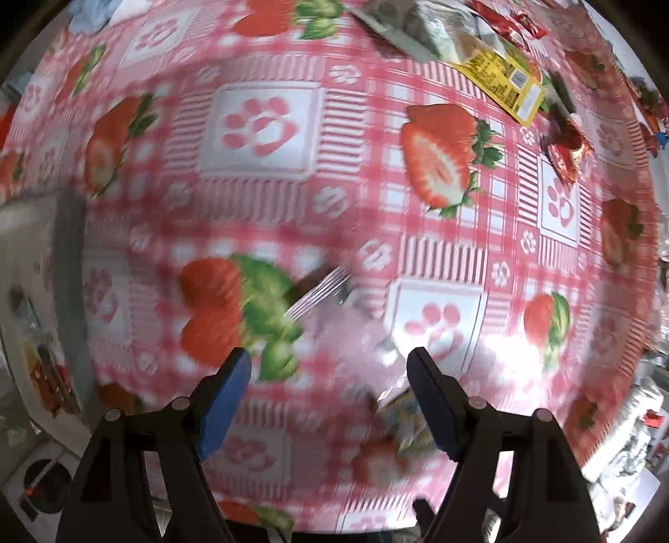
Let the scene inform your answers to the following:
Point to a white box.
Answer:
(69, 267)

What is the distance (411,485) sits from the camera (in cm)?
19.2

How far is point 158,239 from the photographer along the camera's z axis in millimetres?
141

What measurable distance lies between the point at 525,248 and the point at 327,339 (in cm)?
16.5

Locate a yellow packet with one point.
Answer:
(502, 82)

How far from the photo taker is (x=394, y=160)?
0.14 meters

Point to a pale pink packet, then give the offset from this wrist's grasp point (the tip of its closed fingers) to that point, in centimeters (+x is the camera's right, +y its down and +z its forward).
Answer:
[351,338], offset (1.4, -0.1, 2.7)

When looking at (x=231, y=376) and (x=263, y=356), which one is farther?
(x=263, y=356)

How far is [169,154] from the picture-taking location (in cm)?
13.1

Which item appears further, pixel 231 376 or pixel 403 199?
pixel 403 199

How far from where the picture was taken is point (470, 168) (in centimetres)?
14.3

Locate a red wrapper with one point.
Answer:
(565, 161)

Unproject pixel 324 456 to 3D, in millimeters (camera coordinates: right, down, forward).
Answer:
(-4, 140, 176)

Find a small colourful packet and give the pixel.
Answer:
(404, 418)

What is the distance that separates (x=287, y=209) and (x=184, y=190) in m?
0.07

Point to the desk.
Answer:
(259,125)

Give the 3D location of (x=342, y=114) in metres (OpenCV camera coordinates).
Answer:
(0.008, -0.104, 0.133)

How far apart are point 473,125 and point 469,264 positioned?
4.04 inches

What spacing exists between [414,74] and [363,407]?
242 millimetres

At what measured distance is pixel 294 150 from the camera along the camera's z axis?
0.14 metres

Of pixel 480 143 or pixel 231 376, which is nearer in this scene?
pixel 231 376

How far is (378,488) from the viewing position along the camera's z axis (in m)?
0.19

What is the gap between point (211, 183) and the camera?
0.14m
